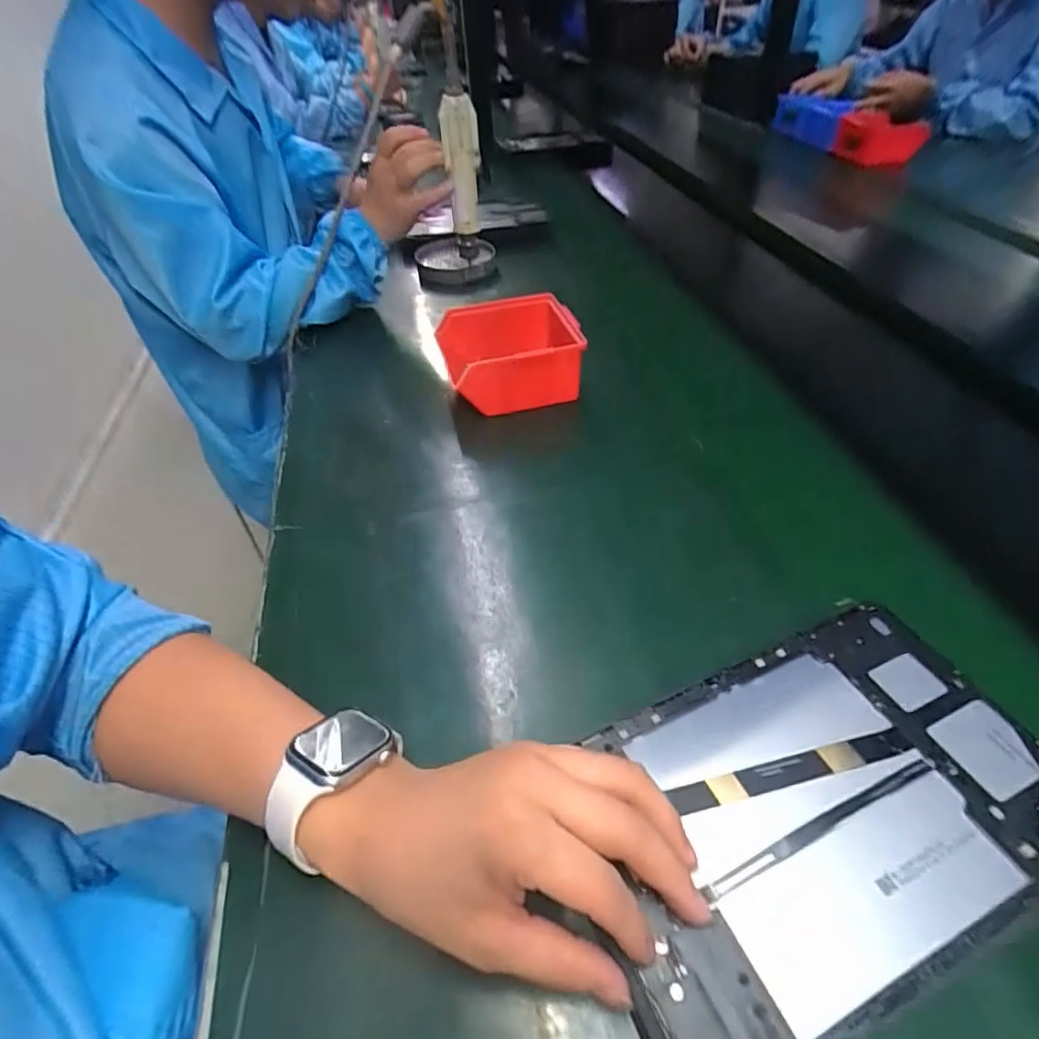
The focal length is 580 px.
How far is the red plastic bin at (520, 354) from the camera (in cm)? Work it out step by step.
Edge pixels: (436, 341), (587, 341)
Physical size ~ 15.7 cm
Apparent size = 587 - 436 = 151 px
Distance from the camera = focal length * physical size / apparent size = 580 * 15.7 / 151 = 60.3 cm
